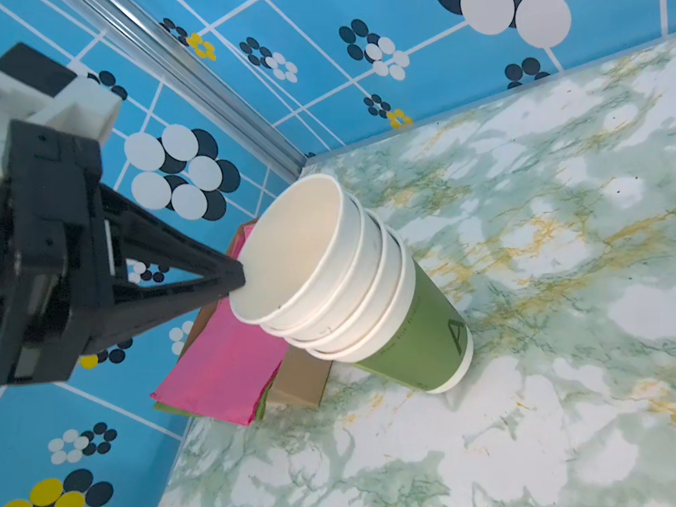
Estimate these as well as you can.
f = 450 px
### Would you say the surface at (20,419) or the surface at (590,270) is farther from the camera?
The surface at (20,419).

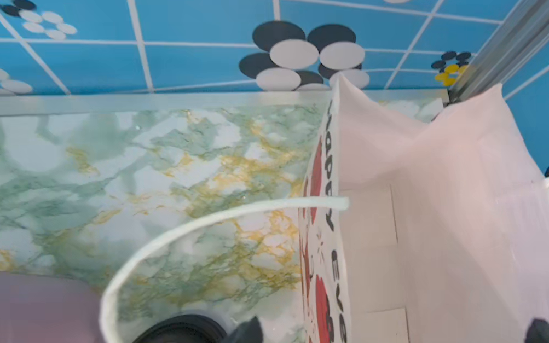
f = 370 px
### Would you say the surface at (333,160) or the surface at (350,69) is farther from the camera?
The surface at (350,69).

